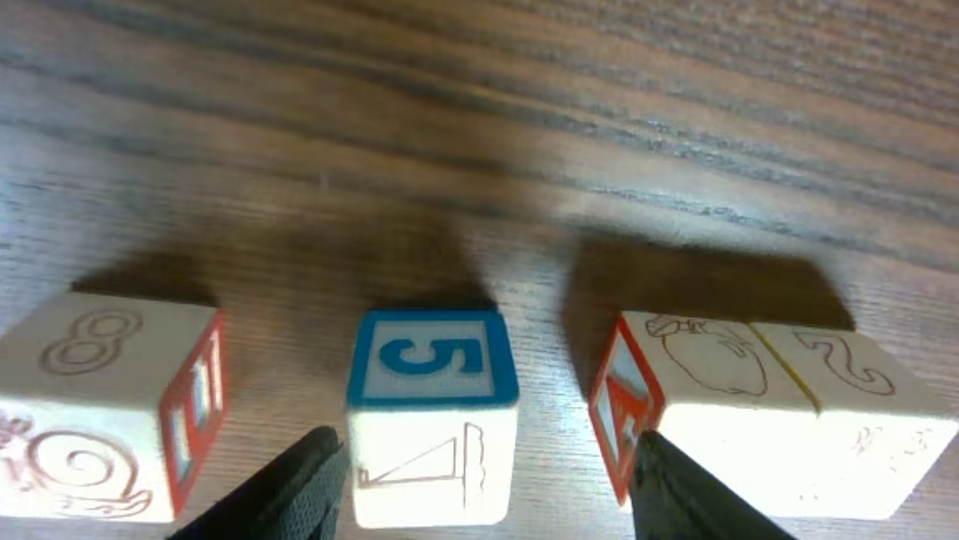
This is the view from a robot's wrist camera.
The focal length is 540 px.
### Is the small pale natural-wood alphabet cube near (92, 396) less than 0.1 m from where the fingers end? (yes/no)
yes

